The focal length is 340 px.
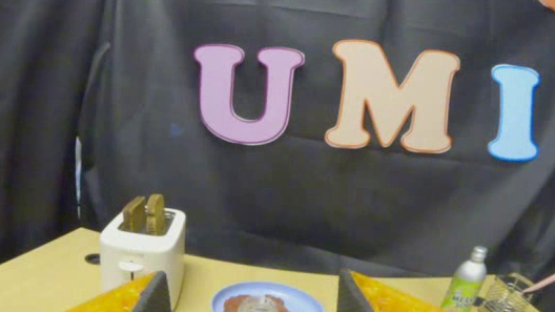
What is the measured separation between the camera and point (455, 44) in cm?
81.3

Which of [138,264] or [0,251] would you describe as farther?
[0,251]

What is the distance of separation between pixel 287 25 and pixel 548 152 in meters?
0.857

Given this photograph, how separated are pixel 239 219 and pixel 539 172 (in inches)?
34.98

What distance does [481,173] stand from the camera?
0.820m

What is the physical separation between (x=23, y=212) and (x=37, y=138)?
24.6 cm

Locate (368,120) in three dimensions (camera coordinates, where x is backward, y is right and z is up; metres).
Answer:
(-0.871, 0.237, 0.105)

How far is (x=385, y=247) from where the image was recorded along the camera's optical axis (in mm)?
903

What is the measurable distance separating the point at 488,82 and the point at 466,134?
0.604 ft

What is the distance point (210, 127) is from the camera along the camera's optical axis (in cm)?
94.9

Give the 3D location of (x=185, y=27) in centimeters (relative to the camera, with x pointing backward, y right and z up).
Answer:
(-93.0, -27.1, 43.5)

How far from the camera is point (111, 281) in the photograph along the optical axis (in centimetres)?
49.3

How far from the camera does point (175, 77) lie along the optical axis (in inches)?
37.01

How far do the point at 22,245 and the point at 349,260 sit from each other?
941 mm

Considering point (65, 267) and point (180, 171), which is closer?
point (65, 267)

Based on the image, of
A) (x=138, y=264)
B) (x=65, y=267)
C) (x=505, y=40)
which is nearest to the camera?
(x=138, y=264)

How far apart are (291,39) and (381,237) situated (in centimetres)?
67.1

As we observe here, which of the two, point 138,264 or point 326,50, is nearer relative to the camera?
point 138,264

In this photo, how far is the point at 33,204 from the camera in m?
0.794

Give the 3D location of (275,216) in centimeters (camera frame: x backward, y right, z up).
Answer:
(-95.3, -0.4, -19.7)

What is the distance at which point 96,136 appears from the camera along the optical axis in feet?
3.200

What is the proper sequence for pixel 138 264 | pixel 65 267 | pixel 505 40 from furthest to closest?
pixel 505 40 → pixel 65 267 → pixel 138 264

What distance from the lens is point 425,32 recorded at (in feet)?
2.706
